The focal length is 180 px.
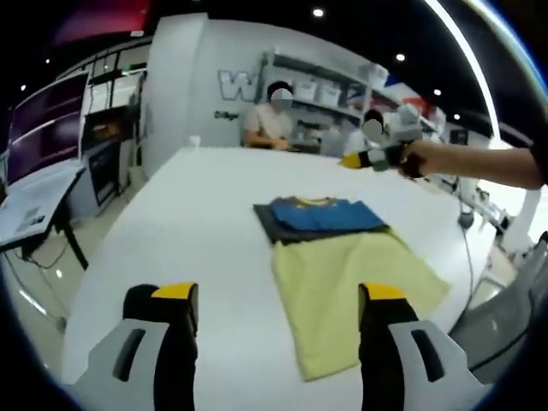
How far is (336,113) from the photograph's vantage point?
2.80 metres

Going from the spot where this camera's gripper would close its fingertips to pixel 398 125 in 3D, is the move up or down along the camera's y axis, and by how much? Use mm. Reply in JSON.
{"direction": "up", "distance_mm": 202}

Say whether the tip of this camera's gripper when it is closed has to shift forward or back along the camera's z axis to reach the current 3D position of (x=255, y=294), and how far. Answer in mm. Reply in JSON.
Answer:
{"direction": "forward", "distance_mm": 112}

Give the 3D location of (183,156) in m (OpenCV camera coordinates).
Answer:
(-0.473, -0.247, 0.807)

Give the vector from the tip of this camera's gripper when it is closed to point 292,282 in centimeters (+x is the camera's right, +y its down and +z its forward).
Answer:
(2.5, 6.8, 13.9)

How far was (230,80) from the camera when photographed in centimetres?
213.0

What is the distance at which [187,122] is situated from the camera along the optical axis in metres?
2.22

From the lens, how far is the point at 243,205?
1.508 feet

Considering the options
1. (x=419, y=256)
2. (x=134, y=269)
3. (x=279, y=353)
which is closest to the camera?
(x=279, y=353)

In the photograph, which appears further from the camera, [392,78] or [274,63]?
[392,78]

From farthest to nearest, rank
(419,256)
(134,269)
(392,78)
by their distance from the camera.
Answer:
(392,78) > (419,256) > (134,269)

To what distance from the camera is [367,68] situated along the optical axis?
2108mm

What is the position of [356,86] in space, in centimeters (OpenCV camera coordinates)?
(134.4, -201.9, 241.0)

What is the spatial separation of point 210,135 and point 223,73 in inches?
38.75

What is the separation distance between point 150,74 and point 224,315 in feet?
9.11

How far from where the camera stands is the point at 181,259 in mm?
266

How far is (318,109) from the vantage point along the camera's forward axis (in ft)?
8.83

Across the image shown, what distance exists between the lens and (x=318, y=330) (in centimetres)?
19.3

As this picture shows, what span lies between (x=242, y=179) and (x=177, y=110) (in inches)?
83.13

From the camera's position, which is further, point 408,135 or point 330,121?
point 330,121

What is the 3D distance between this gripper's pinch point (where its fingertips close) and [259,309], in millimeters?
130

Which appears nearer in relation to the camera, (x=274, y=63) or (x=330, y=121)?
(x=274, y=63)

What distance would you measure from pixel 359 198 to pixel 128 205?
2.448ft

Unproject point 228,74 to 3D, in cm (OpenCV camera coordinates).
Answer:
(-71.7, -190.3, 206.8)

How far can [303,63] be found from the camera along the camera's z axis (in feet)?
6.14

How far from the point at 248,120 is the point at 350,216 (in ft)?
4.26

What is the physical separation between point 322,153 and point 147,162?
7.791ft
